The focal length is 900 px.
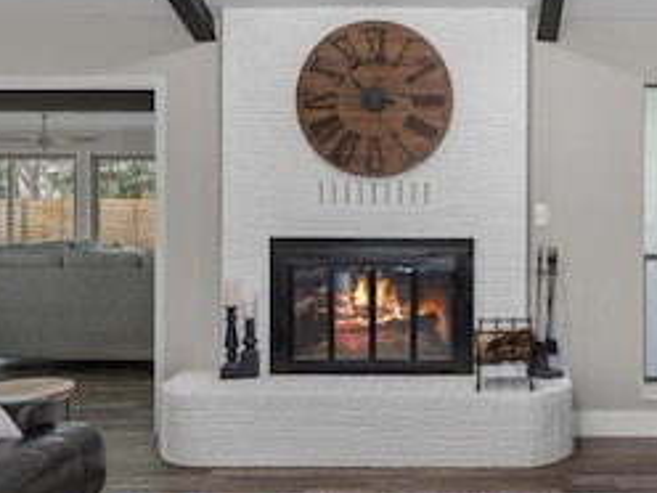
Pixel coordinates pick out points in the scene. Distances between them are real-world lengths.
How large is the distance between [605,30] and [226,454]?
2.93 m

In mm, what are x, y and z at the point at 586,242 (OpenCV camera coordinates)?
(1408, -25, 4790)

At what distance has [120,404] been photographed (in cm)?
561

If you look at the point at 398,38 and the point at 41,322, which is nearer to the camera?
the point at 398,38

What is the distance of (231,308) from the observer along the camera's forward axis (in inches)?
188

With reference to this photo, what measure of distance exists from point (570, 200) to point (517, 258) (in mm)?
432

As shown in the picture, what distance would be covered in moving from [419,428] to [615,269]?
1.42 meters

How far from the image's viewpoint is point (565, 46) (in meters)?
4.72

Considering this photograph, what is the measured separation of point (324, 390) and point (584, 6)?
239 centimetres

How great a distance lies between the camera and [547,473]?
4196mm

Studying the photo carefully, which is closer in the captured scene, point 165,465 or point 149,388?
point 165,465

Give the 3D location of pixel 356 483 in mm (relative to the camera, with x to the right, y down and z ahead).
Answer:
(136, 1049, 4091)

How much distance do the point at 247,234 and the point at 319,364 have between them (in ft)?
2.62

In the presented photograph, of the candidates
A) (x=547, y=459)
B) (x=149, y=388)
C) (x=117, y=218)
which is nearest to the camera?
(x=547, y=459)

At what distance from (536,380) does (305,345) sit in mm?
1248

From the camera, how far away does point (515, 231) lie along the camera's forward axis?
188 inches

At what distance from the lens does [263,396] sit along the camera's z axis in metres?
4.44

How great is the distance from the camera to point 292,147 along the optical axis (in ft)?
16.0

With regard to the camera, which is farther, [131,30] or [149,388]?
[149,388]

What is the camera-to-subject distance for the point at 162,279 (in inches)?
200

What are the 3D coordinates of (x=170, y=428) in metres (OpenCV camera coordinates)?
(-0.74, 0.86, 4.48)

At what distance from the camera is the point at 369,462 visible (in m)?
4.34

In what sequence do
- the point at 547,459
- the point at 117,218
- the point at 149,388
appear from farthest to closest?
the point at 117,218, the point at 149,388, the point at 547,459
